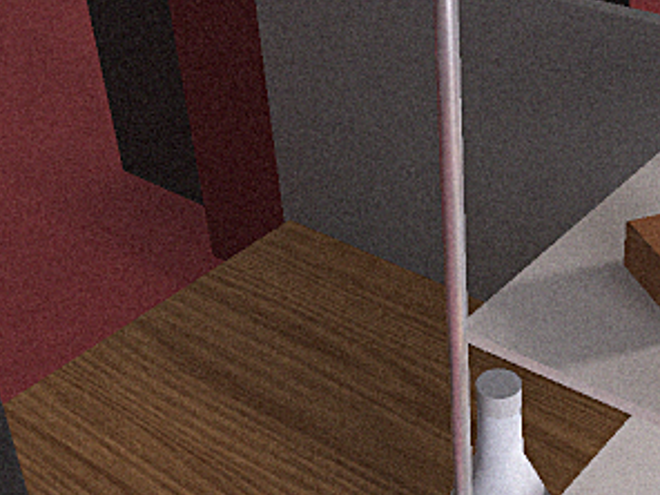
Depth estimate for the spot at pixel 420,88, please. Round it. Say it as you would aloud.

One hundred twenty-three centimetres.

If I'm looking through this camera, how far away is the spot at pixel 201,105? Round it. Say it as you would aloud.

Two hundred sixty-six centimetres.

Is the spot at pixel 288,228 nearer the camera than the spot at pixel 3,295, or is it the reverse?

The spot at pixel 288,228.

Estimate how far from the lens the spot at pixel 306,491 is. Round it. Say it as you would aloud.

One hundred ten centimetres.

